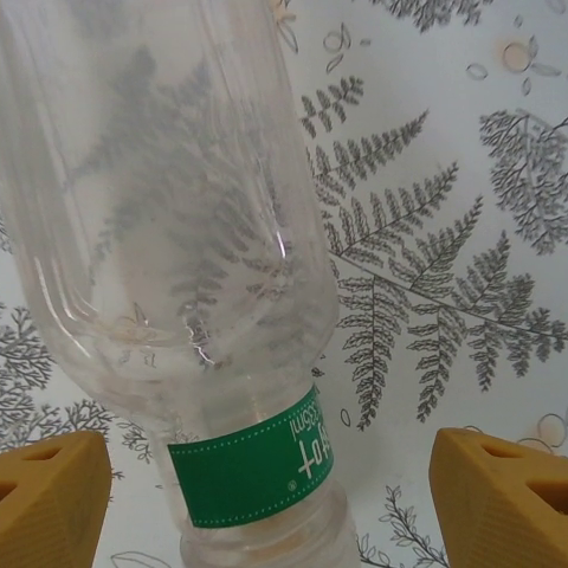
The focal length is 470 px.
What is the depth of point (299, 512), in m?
0.094
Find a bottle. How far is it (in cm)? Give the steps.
Position in the image: (136, 121)
Endpoints: (31, 311), (323, 242)
Size in the image = √((323 - 31)² + (311 - 242)²) = 300 px
True size ≈ 8.6 cm
Depth = focal length × true size / size in the image = 470 × 8.6 / 300 = 13.5 cm
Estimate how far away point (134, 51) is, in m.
0.136
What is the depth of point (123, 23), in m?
0.136
